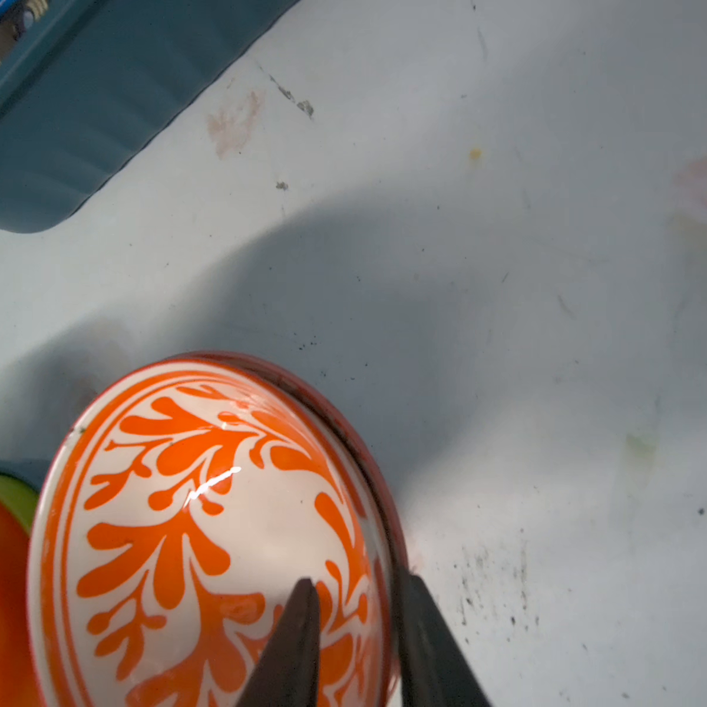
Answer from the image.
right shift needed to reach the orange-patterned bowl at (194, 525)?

No.

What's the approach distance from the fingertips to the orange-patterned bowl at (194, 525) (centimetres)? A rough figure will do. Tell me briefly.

Still 3 centimeters.

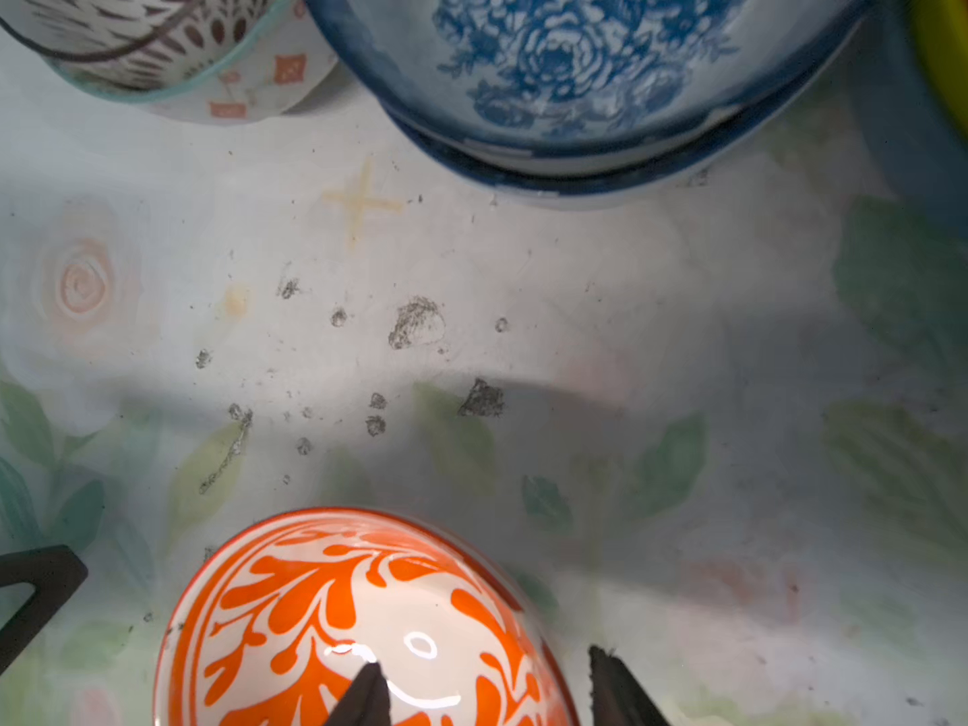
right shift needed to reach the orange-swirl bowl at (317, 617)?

No.

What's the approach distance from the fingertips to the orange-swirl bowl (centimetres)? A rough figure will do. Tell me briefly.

Still 4 centimeters.

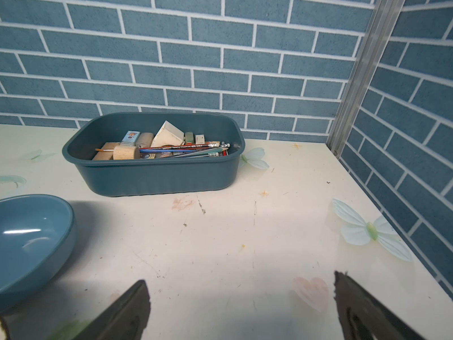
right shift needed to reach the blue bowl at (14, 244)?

No.

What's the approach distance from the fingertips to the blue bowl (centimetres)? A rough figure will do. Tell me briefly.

Still 9 centimeters.

